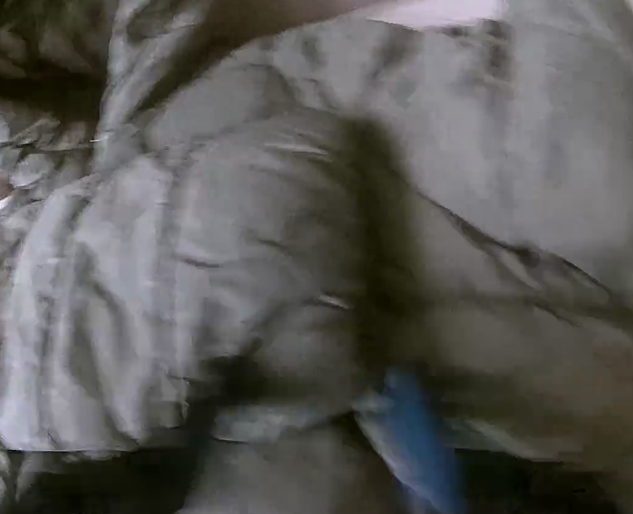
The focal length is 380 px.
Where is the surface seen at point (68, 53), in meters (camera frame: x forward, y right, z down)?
(0.249, -0.221, -0.185)

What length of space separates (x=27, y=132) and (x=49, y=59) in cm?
7.2

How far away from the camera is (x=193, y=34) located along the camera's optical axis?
0.241 meters

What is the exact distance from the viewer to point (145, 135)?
205 mm

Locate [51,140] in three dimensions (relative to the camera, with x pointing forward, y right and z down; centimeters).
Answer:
(24.8, -22.0, -9.9)

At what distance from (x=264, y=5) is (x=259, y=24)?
0.020m

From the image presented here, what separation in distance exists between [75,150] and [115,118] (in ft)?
0.168

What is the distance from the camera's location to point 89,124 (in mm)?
263

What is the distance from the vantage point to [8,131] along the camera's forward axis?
23.5cm

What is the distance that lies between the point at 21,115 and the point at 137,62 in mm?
128

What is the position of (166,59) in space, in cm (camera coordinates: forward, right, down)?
(23.4, -10.9, -14.5)

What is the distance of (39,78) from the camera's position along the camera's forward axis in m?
0.248

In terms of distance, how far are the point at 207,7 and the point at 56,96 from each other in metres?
0.157

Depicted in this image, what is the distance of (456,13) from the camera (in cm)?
22.9

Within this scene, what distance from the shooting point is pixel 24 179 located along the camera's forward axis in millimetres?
243

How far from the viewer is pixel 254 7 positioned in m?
0.285

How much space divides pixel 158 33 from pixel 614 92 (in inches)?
10.81

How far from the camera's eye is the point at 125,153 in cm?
20.5
